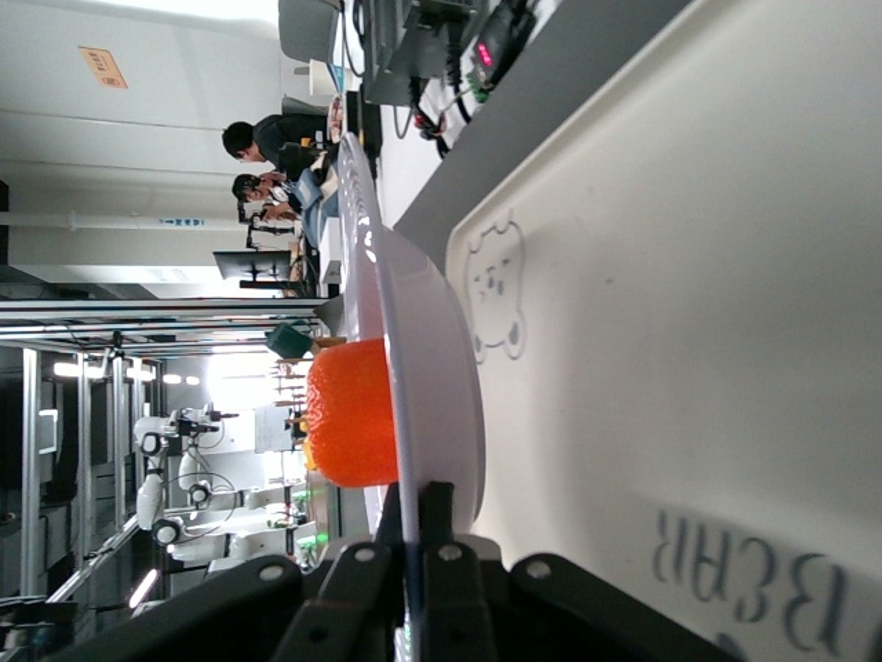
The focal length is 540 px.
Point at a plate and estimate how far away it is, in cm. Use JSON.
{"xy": [400, 299], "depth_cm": 16.6}
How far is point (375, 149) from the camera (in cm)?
86.8
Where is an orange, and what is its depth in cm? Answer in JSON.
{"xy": [350, 421], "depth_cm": 18.8}
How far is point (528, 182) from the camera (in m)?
0.325
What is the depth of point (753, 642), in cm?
17.5
